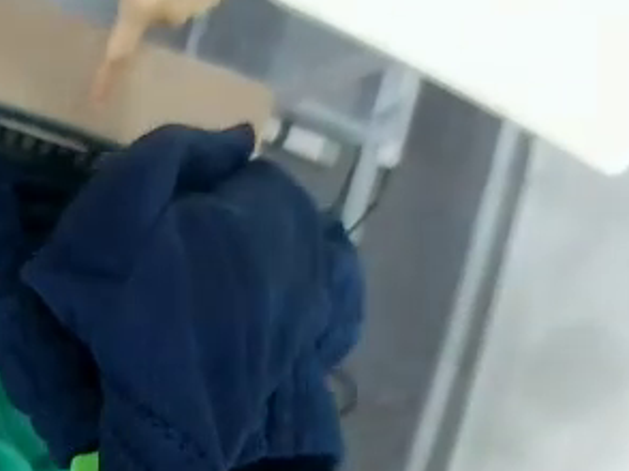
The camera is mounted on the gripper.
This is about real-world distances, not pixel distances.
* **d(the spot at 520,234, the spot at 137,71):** 55.3 inches
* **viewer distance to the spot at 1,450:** 17.3 inches
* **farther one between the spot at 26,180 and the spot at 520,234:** the spot at 520,234
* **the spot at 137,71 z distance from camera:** 29.3 inches
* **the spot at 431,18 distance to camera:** 35.4 inches
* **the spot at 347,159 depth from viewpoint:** 72.3 inches
